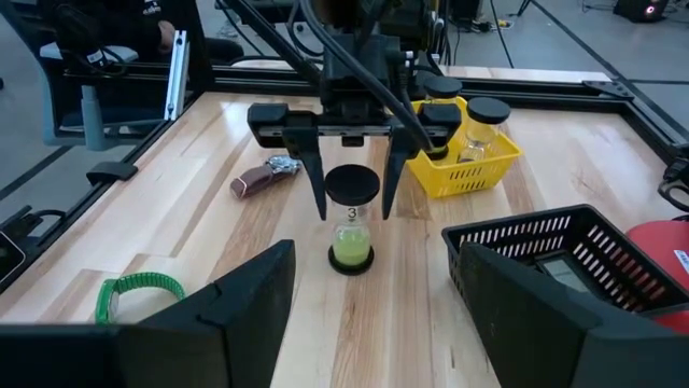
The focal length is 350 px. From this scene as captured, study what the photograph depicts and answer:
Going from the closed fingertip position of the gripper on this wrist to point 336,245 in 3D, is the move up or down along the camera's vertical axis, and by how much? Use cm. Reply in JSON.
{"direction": "down", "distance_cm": 2.8}

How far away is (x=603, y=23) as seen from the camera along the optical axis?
3.69 m

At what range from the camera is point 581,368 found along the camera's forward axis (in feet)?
0.19

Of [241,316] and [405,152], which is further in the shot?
[405,152]

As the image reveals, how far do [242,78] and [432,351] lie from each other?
1.909ft

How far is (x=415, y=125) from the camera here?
24.6 cm

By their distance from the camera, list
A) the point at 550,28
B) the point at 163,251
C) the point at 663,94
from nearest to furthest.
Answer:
the point at 163,251
the point at 663,94
the point at 550,28

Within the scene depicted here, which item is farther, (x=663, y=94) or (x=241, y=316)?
(x=663, y=94)

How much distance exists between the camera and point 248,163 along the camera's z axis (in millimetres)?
481

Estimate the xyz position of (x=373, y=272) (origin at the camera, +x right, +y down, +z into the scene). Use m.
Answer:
(0.026, 0.073, 0.343)

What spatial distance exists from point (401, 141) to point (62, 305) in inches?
13.30

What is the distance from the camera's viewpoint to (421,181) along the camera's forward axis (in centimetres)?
43.6

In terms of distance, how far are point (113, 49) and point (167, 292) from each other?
23.39 inches

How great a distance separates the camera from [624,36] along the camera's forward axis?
3398mm

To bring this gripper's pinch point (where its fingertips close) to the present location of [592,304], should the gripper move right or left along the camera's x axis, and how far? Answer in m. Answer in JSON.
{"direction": "right", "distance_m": 0.037}

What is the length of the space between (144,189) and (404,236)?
32.7cm

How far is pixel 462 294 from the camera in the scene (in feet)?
1.02

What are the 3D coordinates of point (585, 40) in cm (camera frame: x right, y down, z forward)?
(226.9, -148.9, 330.4)

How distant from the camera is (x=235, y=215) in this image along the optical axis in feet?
1.33

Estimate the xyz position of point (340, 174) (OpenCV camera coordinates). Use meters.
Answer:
(-0.005, -0.019, 0.296)

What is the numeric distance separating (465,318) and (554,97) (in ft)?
1.52

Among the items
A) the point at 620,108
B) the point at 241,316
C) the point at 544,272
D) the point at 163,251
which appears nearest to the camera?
the point at 241,316

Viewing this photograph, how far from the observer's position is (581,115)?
1.874 ft

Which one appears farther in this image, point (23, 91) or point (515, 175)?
point (23, 91)

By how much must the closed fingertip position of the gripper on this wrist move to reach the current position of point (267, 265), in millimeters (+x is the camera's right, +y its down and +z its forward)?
(-30, -2, -24)

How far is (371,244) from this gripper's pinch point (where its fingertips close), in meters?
0.26

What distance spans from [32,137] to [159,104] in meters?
2.06
